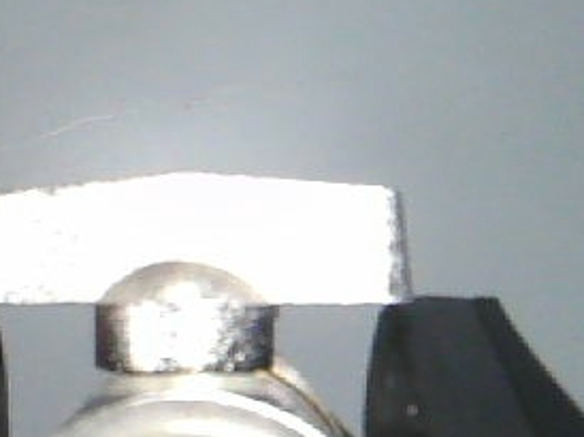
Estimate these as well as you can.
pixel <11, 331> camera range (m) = 1.23
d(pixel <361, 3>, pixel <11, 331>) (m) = 0.71
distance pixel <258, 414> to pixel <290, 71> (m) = 1.39
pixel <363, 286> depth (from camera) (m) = 0.21
